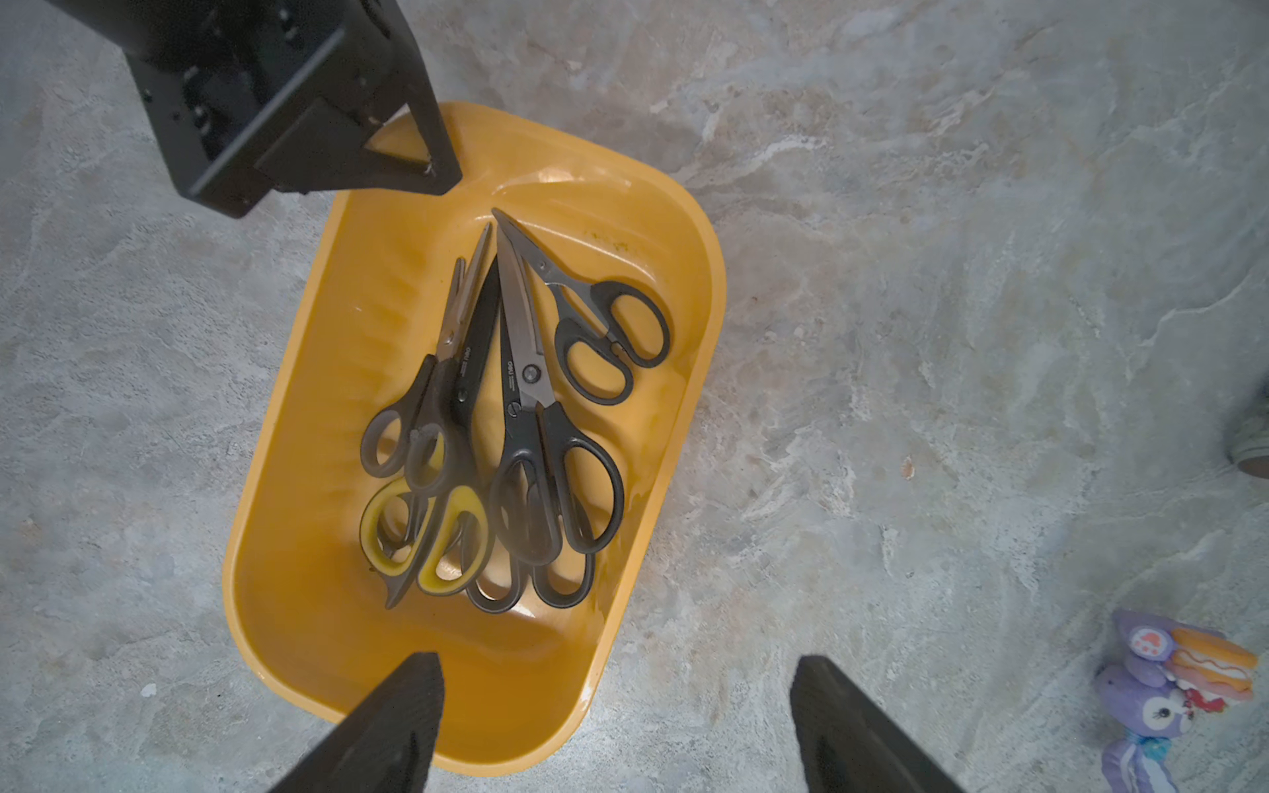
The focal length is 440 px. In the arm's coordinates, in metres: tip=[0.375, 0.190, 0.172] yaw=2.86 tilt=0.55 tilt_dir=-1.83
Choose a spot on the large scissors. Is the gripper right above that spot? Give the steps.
Large scissors: pixel (601, 293)
Going straight down, the gripper lands at: (621, 577)
Offset right in the image ≈ -0.012 m
Offset up in the image ≈ 0.129 m
Image right, in the arm's axes = (cos(yaw), sin(yaw)) = (cos(2.86), sin(2.86)) = (-0.961, 0.278)
Image up, in the arm's axes = (-sin(yaw), cos(yaw)) = (-0.278, -0.961)
Move = offset right × image right + offset up × image up = -0.012 × (-0.961, 0.278) + 0.129 × (-0.278, -0.961) = (-0.024, -0.127) m
Target = tip + move = (0.375, 0.190) + (-0.024, -0.127) = (0.351, 0.063) m
Distance to move = √((-0.024)² + (-0.127)²) = 0.129 m
Lined up (within 0.02 m)? 0.129 ≥ 0.02, so no
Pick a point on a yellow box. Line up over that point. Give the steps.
Yellow box: pixel (623, 226)
Going straight down, the gripper lands at: (621, 577)
Offset right in the image ≈ 0.000 m
Offset up in the image ≈ 0.155 m
Image right, in the arm's axes = (cos(yaw), sin(yaw)) = (cos(2.86), sin(2.86)) = (-0.961, 0.278)
Image up, in the arm's axes = (-sin(yaw), cos(yaw)) = (-0.278, -0.961)
Move = offset right × image right + offset up × image up = 0.000 × (-0.961, 0.278) + 0.155 × (-0.278, -0.961) = (-0.043, -0.149) m
Target = tip + move = (0.375, 0.190) + (-0.043, -0.149) = (0.332, 0.041) m
Distance to move = √((-0.043)² + (-0.149)²) = 0.155 m
Lined up to begin with (within 0.02 m)? 0.155 ≥ 0.02, so no
